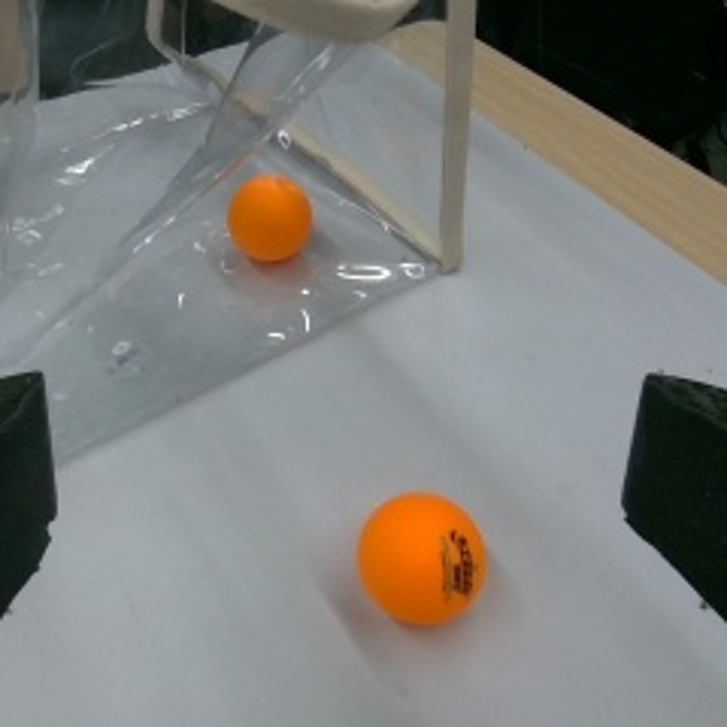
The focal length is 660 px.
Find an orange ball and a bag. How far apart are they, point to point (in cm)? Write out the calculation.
Orange ball: pixel (419, 552), depth ≈ 19.3 cm
Bag: pixel (22, 140), depth ≈ 39.7 cm
Difference across the image ≈ 27.4 cm
Depth difference = 39.7 - 19.3 = 20.4 cm
Distance = √(difference across the image² + depth difference²) = √(27.4² + 20.4²) = 34.2 cm
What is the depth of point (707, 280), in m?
0.311
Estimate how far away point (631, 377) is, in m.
0.276
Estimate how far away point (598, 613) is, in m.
0.214
